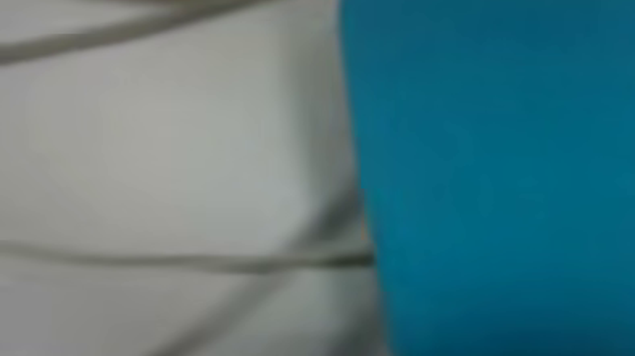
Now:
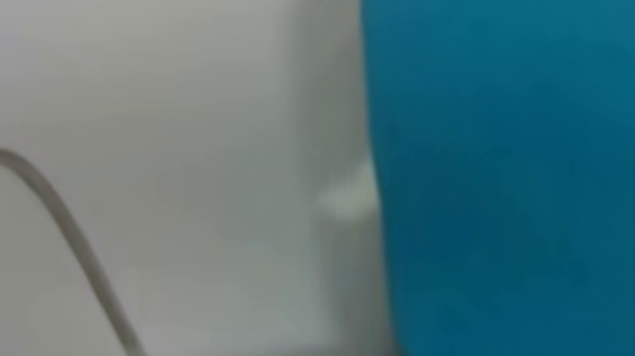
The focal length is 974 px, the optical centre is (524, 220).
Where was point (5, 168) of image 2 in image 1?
out of view
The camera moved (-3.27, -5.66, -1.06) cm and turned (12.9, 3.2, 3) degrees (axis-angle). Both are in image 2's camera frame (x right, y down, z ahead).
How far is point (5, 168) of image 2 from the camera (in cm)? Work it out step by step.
In image 1: out of view, so can't triangulate
Estimated depth ≈ 13.4 cm
